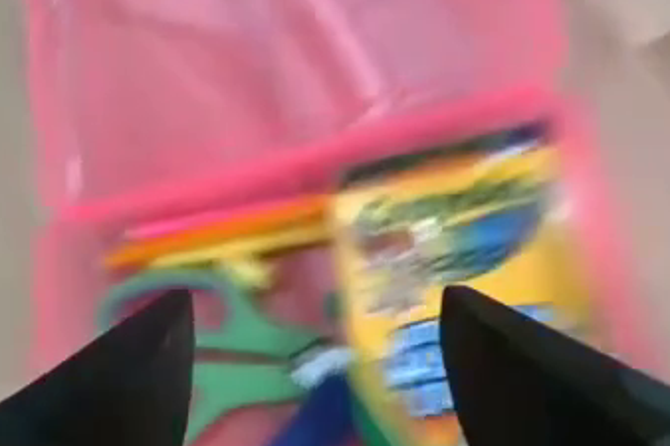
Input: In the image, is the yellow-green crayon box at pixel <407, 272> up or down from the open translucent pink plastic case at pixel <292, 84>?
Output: Down.
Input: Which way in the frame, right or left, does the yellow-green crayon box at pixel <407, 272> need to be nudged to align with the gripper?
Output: Left.
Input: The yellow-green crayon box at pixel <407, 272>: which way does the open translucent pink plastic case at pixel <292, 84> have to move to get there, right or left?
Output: Right.
